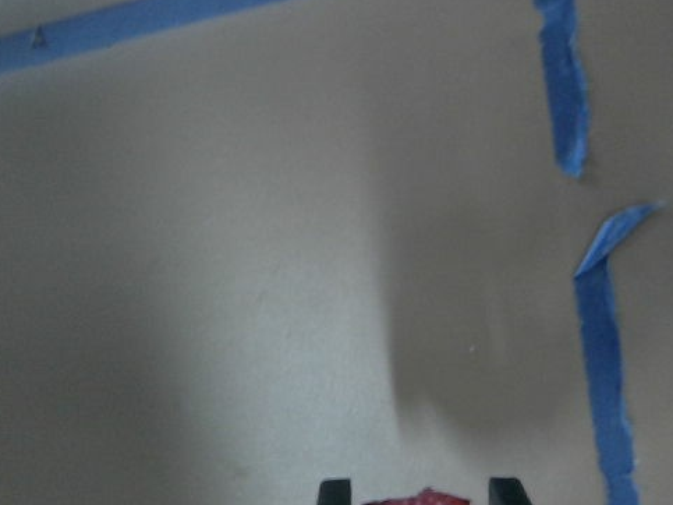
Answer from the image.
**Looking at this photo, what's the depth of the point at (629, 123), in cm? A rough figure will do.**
about 16 cm

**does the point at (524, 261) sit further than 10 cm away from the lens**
yes

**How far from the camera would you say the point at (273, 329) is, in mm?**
about 184 mm

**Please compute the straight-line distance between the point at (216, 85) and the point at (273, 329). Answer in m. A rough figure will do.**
about 0.07 m

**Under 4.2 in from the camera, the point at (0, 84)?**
no

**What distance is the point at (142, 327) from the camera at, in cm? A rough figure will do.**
about 19 cm

